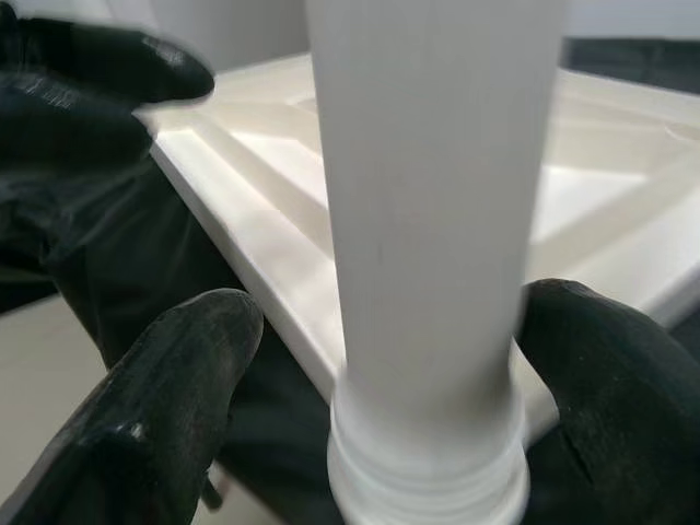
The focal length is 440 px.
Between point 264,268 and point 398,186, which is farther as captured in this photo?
point 264,268

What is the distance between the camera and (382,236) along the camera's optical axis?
72 millimetres

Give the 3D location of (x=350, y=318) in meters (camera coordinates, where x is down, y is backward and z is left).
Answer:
(0.012, -0.088, 0.000)

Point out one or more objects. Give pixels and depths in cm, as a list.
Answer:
- white leg (432, 220): 6.8 cm

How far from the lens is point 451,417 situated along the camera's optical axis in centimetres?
8.7

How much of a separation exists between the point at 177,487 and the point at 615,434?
66mm

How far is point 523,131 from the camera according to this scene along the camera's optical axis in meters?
0.07

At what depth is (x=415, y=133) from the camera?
63 millimetres

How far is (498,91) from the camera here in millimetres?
61

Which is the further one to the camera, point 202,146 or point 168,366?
point 202,146

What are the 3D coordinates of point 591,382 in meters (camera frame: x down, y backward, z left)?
(0.020, -0.072, -0.039)

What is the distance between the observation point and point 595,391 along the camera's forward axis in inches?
2.78

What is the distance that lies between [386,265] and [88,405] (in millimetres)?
49

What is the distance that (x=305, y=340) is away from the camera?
0.15 m

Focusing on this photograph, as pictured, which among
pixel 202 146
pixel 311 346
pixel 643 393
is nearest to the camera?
pixel 643 393

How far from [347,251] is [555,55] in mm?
45

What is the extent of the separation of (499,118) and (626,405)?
46 mm

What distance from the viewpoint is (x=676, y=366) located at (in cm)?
6.1
